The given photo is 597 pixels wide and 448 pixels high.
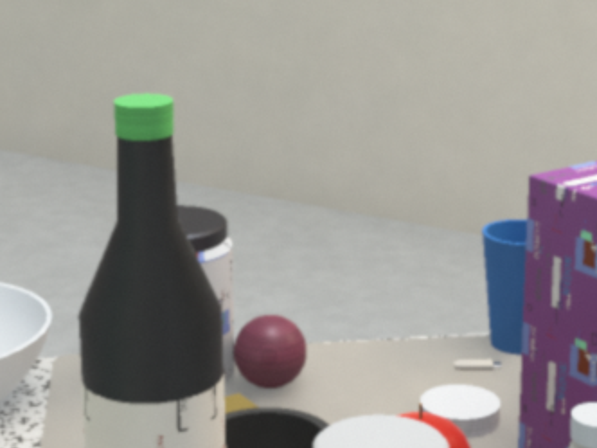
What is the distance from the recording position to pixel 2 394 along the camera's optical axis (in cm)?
106.6

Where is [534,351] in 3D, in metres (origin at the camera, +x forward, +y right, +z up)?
(0.993, 0.160, -0.087)

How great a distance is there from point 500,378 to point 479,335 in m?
0.089

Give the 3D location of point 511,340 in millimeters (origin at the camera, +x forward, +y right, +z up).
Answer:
(1190, 173, -95)

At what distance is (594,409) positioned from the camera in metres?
0.799

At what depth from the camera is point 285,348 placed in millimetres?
1106

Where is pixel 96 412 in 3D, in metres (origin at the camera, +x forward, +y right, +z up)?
(0.771, -0.106, -0.099)

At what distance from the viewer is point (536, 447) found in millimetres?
1010

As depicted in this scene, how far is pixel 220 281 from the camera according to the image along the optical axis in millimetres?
1104

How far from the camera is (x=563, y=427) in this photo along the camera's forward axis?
38.68 inches

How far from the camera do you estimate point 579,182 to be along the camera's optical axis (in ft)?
3.111

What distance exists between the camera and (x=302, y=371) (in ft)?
3.824

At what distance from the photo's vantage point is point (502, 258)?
1.166 m
